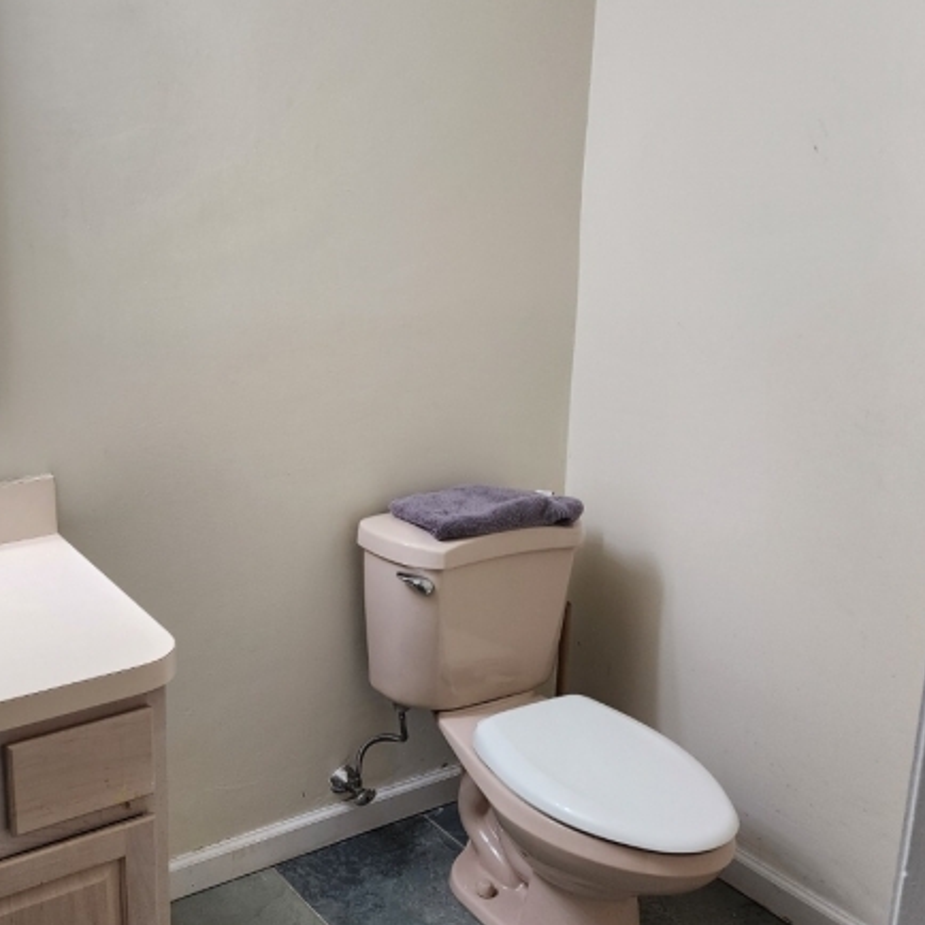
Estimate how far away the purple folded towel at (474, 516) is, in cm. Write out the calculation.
Edges: (399, 520), (575, 498)
Physical size: about 32.8 cm
Apparent size = sqrt((575 - 399)^2 + (520 - 498)^2) = 177 px
Focal length: about 1060 px
Depth = focal length * physical size / apparent size = 1060 * 32.8 / 177 = 196.4 cm
